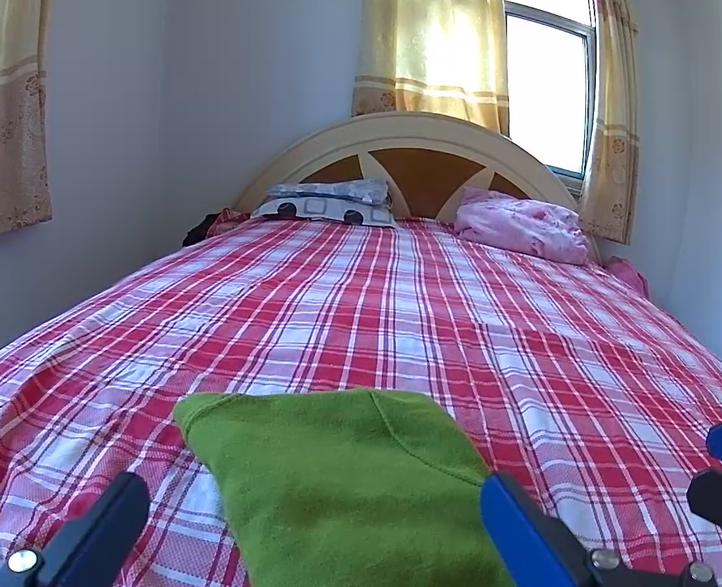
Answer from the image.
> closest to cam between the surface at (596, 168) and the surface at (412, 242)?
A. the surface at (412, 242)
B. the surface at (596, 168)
A
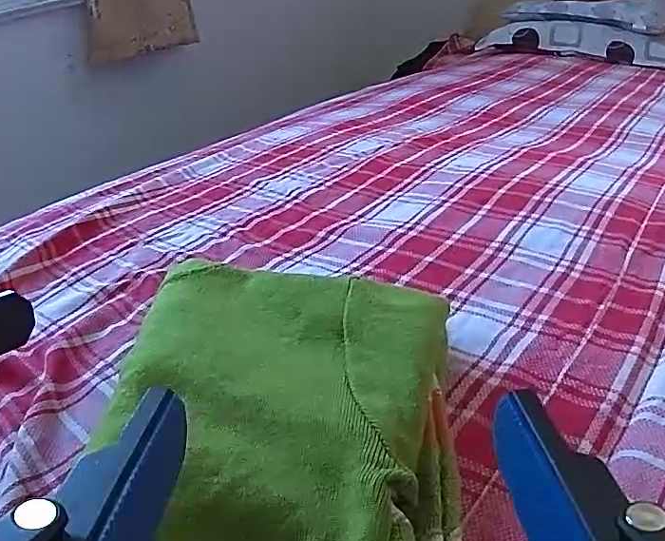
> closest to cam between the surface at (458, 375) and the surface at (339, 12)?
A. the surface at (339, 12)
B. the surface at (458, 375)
B
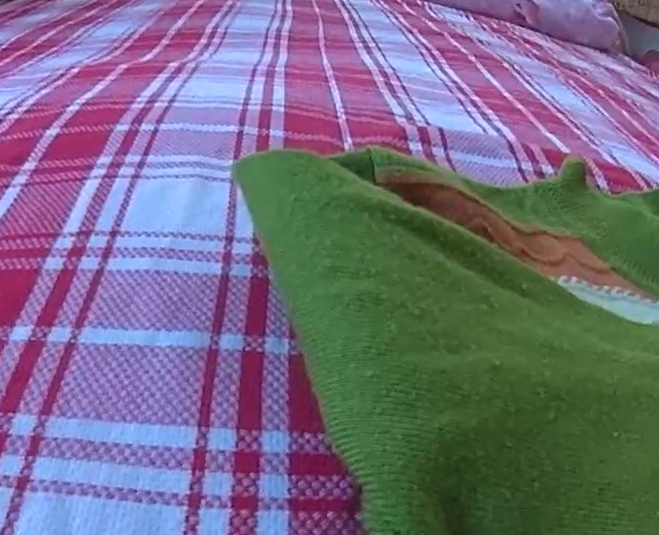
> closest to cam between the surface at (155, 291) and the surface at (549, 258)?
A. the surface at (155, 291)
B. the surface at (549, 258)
A
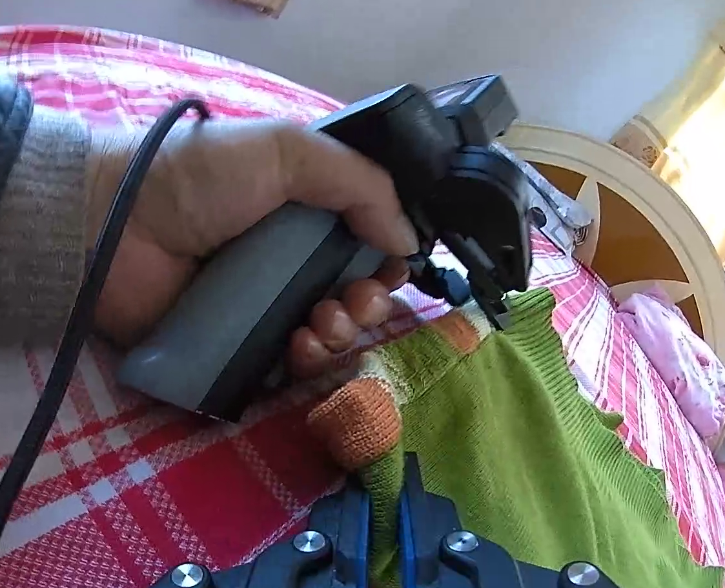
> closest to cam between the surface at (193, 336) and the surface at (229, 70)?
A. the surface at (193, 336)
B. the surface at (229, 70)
A
